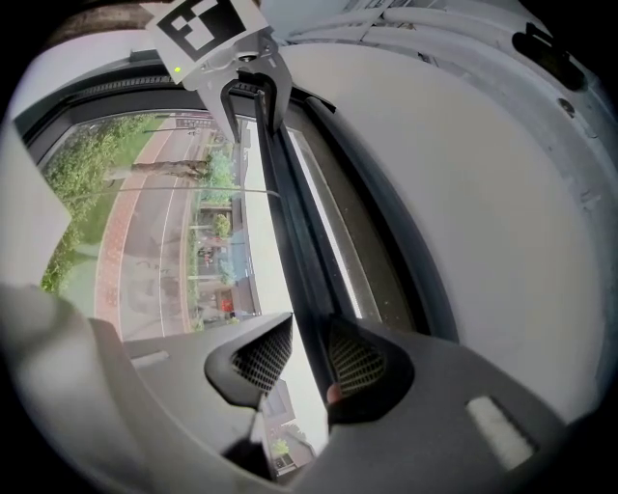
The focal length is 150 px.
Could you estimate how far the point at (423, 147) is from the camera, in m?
0.217 metres
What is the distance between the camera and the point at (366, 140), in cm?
32.7 centimetres
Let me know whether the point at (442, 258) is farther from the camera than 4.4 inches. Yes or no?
Yes
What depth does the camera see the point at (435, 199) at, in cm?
21.8 centimetres
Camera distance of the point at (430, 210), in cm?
22.8 centimetres
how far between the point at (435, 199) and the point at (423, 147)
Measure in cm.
11.0 centimetres
